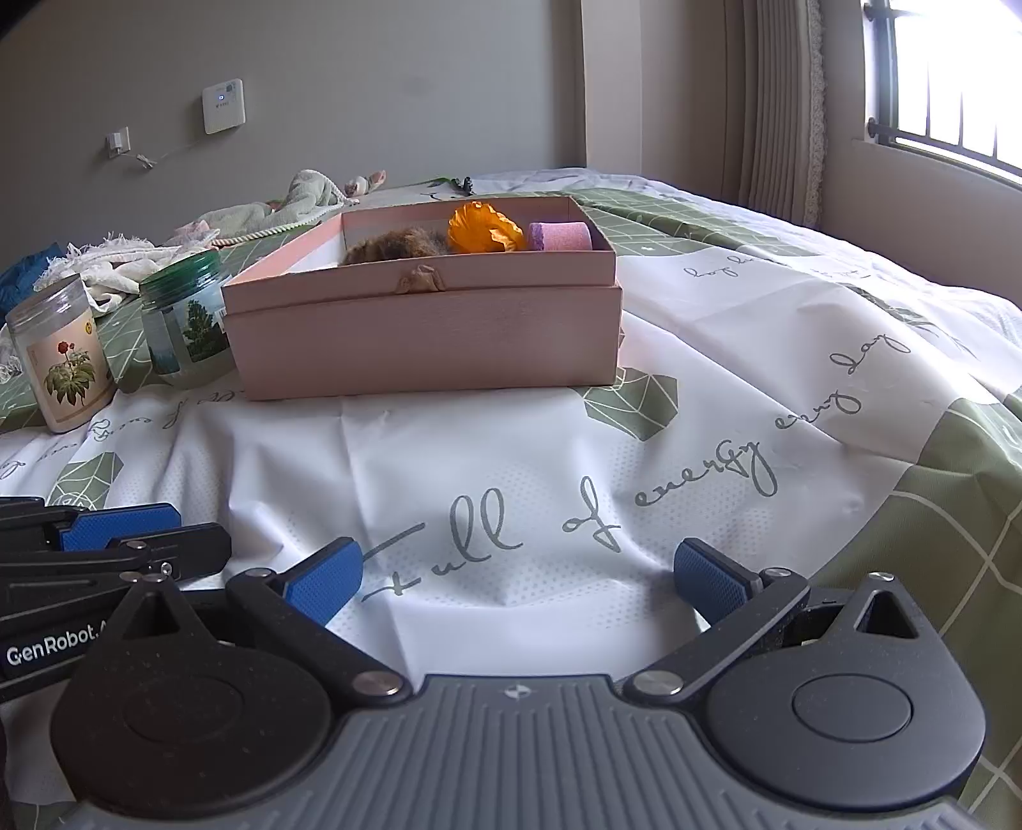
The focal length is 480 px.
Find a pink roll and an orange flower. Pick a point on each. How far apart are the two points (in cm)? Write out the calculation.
Pink roll: at (563, 238), depth ≈ 22.5 cm
Orange flower: at (483, 230), depth ≈ 23.6 cm
Difference across the image ≈ 4.2 cm
Depth difference = 23.6 - 22.5 = 1.1 cm
Straight-line distance = sqrt(difference across the image^2 + depth difference^2) = sqrt(4.2^2 + 1.1^2) = 4.3 cm
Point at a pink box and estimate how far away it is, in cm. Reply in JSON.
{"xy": [422, 332], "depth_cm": 21.1}
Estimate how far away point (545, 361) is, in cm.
21.9
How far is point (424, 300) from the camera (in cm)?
20.3
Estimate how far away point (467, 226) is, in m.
0.242
